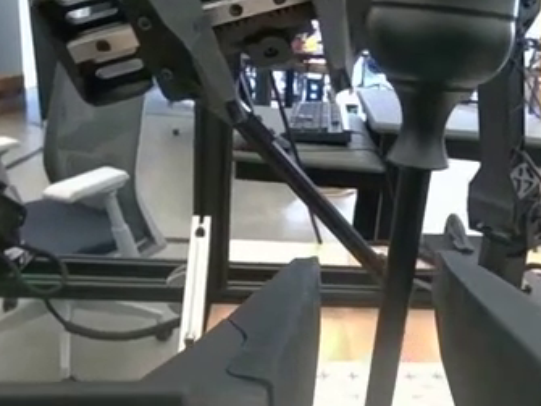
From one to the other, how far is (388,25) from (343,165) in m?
0.949

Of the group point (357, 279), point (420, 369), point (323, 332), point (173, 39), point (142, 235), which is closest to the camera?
point (173, 39)

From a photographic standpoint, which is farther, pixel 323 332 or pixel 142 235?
pixel 142 235

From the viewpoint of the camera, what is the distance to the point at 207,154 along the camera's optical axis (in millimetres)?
569

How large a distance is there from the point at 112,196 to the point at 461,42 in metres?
1.654

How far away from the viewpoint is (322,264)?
2.275 feet

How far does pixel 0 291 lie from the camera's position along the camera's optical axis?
0.628 meters

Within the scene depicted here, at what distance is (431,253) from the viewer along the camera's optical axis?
73.9 centimetres

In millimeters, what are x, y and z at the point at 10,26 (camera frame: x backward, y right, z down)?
(-5459, -2559, -1757)

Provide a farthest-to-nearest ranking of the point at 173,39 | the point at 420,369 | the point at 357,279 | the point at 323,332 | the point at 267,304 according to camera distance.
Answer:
the point at 357,279 → the point at 323,332 → the point at 420,369 → the point at 173,39 → the point at 267,304

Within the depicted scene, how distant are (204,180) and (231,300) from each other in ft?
0.487

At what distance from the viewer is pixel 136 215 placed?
1.792 meters

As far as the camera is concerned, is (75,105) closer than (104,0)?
No

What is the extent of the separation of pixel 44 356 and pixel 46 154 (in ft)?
2.377

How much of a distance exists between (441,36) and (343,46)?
0.109 m

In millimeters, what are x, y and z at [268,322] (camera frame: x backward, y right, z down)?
(-73, 0, 16)

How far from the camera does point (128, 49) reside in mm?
246

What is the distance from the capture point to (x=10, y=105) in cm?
540.0

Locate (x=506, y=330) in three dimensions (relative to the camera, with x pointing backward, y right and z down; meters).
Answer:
(-0.070, 0.033, 0.018)

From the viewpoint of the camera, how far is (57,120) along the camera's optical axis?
6.602ft

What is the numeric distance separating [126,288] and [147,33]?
1.479 feet

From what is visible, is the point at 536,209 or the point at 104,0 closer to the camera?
the point at 104,0

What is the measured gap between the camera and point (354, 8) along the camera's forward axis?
21.9 cm
